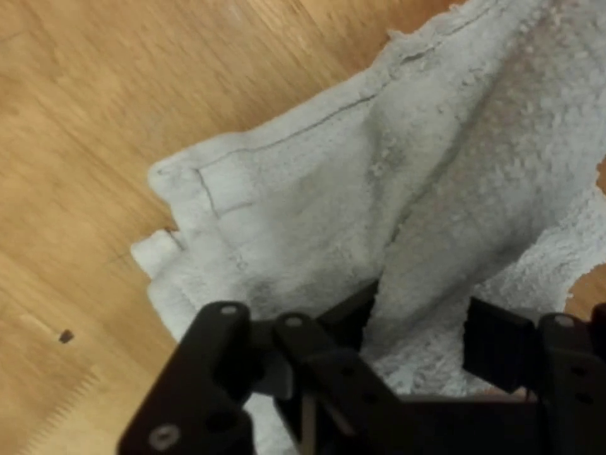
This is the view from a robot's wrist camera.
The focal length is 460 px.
(1) Tell which is farther away: the surface at (522, 212) or the surface at (212, 179).
Solution: The surface at (212, 179) is the more distant one.
(2) Distance from the surface at (579, 60) to the surface at (212, 179)?
Solution: I'd say 11.9 cm.
(3) What's nearer the camera in this picture, the surface at (7, 268) or the surface at (579, 60)?
Solution: It looks like the surface at (579, 60) is nearer.
(4) The surface at (370, 53): more than 40 cm from the lens or not? Return a boolean.
Solution: false
(5) For this image, determine the depth of the surface at (231, 244).
Solution: 17.2 cm from the camera.
(6) I want to know how far the surface at (438, 47) is from the camera.
Solution: 15.5 cm.
